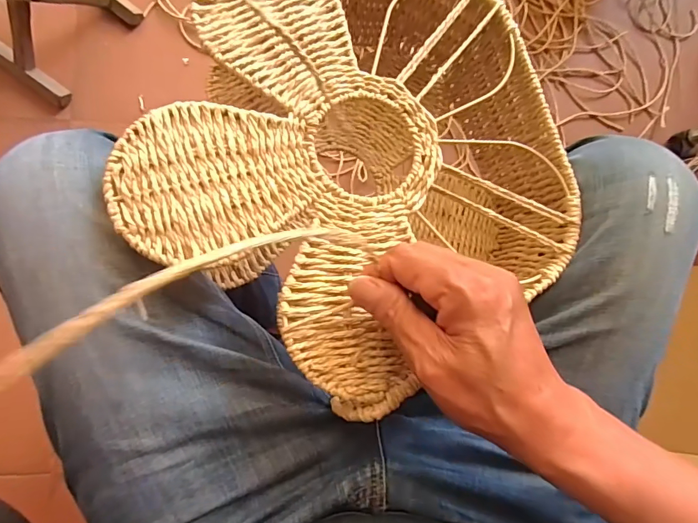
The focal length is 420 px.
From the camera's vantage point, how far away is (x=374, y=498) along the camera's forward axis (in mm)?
315

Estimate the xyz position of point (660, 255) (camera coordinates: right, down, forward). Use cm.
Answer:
(22.8, -0.5, 31.9)

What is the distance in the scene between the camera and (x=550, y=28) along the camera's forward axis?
2.709 feet

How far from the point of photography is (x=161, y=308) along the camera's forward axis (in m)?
0.300

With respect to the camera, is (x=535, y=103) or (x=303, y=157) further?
(x=535, y=103)

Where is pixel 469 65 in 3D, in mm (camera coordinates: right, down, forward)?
(119, -196, 417)

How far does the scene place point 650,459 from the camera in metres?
0.251

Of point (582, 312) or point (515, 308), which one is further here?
point (582, 312)

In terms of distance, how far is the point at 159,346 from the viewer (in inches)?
11.62

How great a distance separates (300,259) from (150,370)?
0.433ft

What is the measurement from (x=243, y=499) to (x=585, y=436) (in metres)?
0.242

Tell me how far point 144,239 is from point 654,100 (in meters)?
1.008

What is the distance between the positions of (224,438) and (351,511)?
0.349ft

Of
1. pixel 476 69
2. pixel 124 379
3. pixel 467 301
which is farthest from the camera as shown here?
pixel 476 69

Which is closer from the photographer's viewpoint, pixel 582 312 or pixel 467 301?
pixel 467 301

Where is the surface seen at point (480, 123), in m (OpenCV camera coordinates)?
(0.133, -0.141, 0.430)

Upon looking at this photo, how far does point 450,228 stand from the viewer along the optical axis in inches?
17.31

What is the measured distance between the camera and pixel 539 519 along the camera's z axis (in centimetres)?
33.7

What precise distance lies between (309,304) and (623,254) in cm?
23.4

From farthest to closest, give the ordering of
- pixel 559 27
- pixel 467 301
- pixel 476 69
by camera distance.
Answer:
pixel 559 27 > pixel 476 69 > pixel 467 301

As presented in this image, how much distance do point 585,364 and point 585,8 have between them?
32.29 inches

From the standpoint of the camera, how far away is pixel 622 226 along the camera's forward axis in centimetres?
32.0

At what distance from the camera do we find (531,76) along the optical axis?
35.0cm
